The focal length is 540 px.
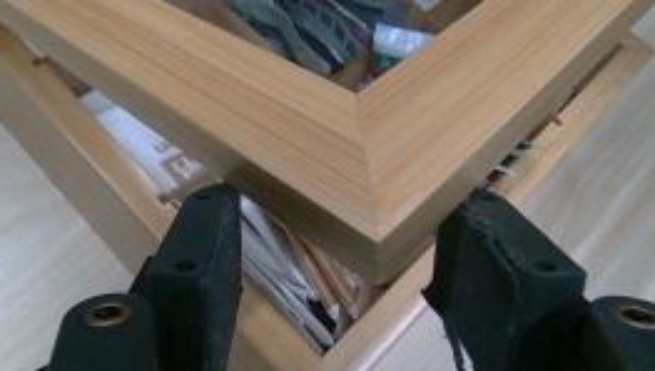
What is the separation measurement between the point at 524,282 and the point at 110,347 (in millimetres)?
53

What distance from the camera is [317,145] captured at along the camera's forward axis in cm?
9.0

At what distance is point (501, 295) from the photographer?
77mm

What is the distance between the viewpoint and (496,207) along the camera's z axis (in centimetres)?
9.2

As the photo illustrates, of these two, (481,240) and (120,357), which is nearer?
(120,357)

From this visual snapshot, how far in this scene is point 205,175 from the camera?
0.195 m

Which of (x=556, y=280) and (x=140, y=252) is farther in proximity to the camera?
(x=140, y=252)

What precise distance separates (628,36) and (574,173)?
8.1 centimetres

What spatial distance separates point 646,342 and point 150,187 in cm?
13.9

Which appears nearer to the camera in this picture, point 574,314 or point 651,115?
point 574,314

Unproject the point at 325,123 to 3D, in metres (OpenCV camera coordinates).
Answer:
(-0.001, -0.011, 0.094)

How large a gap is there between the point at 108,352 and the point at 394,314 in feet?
0.380

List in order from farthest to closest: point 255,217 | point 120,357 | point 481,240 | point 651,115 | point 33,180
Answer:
point 651,115, point 33,180, point 255,217, point 481,240, point 120,357

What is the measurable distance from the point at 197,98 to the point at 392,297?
9.6 centimetres

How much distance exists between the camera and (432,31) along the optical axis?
0.239m

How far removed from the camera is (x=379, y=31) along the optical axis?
0.214 m

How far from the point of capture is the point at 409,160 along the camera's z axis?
88 millimetres

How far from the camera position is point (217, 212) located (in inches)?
3.52

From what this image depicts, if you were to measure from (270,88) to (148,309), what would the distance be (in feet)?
0.158

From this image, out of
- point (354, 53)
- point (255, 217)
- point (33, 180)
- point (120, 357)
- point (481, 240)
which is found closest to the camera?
point (120, 357)

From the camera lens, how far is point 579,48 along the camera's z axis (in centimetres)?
10.3

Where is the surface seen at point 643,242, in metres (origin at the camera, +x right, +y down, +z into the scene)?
(0.167, 0.031, 0.295)

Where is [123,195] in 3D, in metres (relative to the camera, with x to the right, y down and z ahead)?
(-0.063, 0.003, 0.164)
